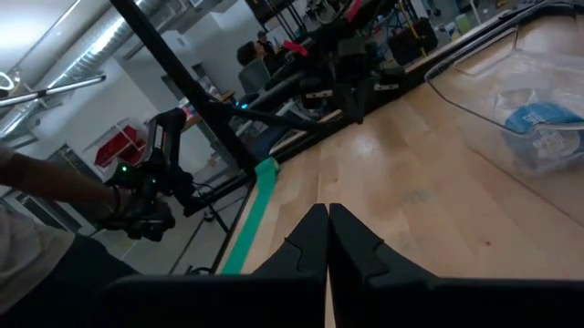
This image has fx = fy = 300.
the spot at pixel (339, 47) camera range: 510 millimeters.
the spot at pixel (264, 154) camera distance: 812 millimeters.
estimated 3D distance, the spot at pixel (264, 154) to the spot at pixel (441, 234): 577 millimeters.
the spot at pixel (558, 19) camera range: 516 millimeters.
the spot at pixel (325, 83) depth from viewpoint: 539 millimeters.
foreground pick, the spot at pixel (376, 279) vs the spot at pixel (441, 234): The spot at pixel (376, 279).
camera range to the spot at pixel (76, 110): 4289 millimeters.
